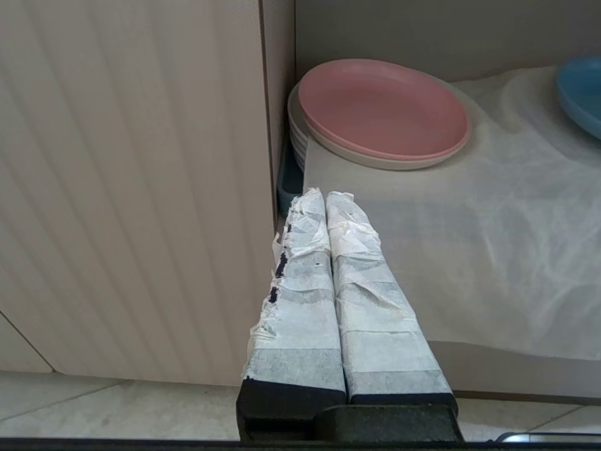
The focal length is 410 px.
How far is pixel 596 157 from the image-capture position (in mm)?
459

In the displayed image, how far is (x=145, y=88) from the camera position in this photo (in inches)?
12.80

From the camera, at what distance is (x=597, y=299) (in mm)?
491

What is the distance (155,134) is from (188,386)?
1.856 ft

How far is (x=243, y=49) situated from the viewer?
0.984 ft

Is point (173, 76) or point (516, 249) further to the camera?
point (516, 249)

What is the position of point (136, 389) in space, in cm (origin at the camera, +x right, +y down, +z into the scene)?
(-31.2, 31.3, 76.3)

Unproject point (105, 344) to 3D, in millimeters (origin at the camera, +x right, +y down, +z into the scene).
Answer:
(-308, 187, 631)

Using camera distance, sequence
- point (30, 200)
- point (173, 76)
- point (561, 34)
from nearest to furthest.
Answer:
point (173, 76), point (30, 200), point (561, 34)

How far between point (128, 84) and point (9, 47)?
9.2cm

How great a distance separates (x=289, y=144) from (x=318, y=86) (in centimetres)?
8.3

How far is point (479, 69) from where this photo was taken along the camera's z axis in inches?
26.32

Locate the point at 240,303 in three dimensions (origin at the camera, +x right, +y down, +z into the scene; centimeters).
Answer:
(-7.7, 10.1, 52.7)

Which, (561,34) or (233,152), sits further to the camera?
(561,34)

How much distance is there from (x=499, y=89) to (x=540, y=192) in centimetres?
20.9

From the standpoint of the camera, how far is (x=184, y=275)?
0.493 meters

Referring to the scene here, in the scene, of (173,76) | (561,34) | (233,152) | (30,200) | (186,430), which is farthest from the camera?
(186,430)

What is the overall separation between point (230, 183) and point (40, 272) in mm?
309

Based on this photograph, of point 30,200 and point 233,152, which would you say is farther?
point 30,200

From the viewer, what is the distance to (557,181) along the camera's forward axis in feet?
1.452

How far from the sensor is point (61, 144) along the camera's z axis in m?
0.369

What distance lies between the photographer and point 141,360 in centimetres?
66.1

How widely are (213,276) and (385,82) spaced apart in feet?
1.111
